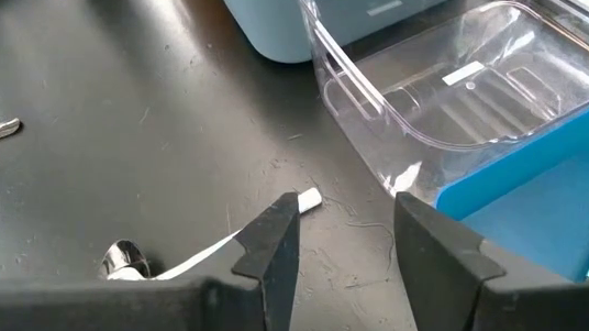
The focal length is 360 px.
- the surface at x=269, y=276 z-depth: 67 mm
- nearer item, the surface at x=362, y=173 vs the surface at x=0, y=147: the surface at x=362, y=173
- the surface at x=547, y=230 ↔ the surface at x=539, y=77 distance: 141 mm
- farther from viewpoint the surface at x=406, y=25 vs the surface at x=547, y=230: the surface at x=406, y=25
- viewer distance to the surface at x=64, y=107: 342 mm
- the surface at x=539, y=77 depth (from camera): 293 mm
